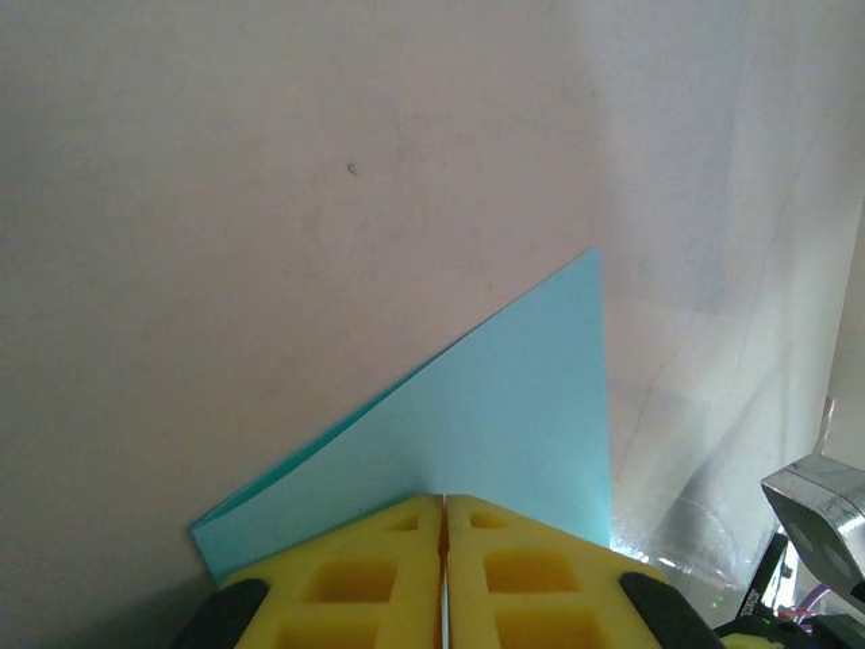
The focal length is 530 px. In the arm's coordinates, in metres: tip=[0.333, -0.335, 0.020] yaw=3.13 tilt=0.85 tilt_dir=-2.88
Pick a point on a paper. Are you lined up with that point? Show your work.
Paper: at (500, 422)
Spot straight below the gripper: (430, 515)
Error right in the image ≈ 0.020 m
Error up in the image ≈ 0.011 m
Image right, in the arm's axes = (cos(yaw), sin(yaw)) = (cos(3.13), sin(3.13)) = (-1.000, 0.012)
Image up, in the arm's axes = (-sin(yaw), cos(yaw)) = (-0.012, -1.000)
Move = error right * image right + error up * image up = 0.020 * (-1.000, 0.012) + 0.011 * (-0.012, -1.000) = (-0.020, -0.011) m
Target = tip + move = (0.333, -0.335) + (-0.020, -0.011) = (0.313, -0.346) m
Distance to move = sqrt((-0.020)^2 + (-0.011)^2) = 0.023 m
Lined up (within 0.02 m)? 0.023 >= 0.02, so no
